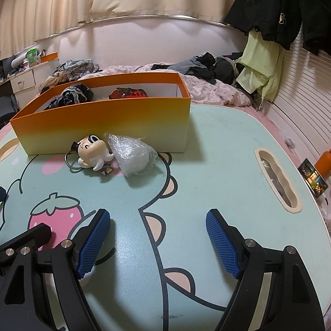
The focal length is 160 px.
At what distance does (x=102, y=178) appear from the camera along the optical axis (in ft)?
0.477

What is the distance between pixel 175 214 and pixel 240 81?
109.9cm

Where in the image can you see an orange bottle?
(327, 160)

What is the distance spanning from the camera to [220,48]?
95.2 cm

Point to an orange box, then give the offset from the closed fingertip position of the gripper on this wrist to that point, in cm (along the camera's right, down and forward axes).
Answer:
(106, 122), offset (-5.1, -8.4, 1.5)

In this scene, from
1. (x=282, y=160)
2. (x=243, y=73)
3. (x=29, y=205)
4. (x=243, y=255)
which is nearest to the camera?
(x=243, y=255)

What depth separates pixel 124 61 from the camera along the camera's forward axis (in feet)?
3.553

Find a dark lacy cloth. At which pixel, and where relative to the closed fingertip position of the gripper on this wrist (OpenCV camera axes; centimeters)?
(73, 95), offset (-12.3, -14.3, 5.2)

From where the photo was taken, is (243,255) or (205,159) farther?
(205,159)

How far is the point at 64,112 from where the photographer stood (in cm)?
12.9

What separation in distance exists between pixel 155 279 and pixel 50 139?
0.608 ft

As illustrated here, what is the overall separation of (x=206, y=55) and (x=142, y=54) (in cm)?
52.3

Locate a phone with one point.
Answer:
[313,178]

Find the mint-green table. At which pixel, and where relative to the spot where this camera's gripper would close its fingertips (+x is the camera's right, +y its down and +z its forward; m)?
(208, 165), offset (0.052, -0.041, 0.036)

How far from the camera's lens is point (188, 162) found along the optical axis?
16.6 cm

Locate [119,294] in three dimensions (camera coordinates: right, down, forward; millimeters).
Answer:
(-29, 85, 73)

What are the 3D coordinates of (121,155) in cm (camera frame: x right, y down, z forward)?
(-3.9, -0.9, 13.4)

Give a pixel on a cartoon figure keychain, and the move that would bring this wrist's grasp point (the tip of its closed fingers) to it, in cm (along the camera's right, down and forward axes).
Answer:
(92, 152), offset (-5.9, -5.3, 0.2)

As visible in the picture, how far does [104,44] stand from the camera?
37.63 inches

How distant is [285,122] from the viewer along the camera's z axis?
0.664 m

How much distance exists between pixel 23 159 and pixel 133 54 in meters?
1.265

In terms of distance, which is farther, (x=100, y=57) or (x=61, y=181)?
(x=100, y=57)

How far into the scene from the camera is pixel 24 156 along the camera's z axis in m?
0.166
